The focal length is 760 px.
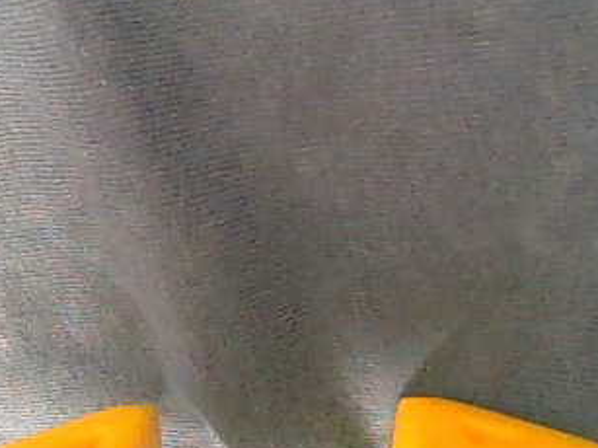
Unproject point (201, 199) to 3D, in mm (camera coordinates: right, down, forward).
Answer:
(-12, -3, 90)

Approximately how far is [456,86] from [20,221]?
0.186ft

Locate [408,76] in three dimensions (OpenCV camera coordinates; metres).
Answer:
(0.011, -0.015, 0.079)

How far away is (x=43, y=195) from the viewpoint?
0.309ft

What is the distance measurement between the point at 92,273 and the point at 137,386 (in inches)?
0.66

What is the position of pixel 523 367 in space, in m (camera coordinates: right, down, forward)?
(0.025, 0.016, 0.089)

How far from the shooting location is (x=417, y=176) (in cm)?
8.3

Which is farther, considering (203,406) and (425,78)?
(203,406)

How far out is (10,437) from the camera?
0.11m

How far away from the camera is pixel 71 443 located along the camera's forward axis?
0.08 m

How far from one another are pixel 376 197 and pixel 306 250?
0.035 feet

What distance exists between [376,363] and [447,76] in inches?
1.41

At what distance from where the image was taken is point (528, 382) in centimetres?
9.0

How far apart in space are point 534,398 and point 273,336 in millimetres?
31

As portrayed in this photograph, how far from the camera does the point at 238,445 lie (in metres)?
0.10

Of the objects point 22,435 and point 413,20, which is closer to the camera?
point 413,20

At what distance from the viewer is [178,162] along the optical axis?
88 mm

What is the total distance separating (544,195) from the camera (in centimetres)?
8.1

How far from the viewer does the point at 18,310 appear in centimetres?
10.2

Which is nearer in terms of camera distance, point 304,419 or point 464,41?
point 464,41
